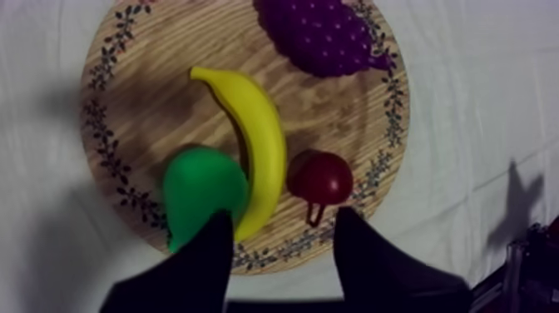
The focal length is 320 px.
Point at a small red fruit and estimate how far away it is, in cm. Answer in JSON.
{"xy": [320, 176], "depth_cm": 27.5}
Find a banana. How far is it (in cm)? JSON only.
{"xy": [253, 158], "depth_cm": 26.4}
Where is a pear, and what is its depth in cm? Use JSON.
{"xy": [201, 191], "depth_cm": 23.4}
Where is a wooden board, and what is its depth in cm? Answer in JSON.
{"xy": [158, 91], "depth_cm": 26.9}
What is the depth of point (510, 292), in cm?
40.7
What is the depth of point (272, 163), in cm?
26.4
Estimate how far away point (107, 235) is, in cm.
27.3
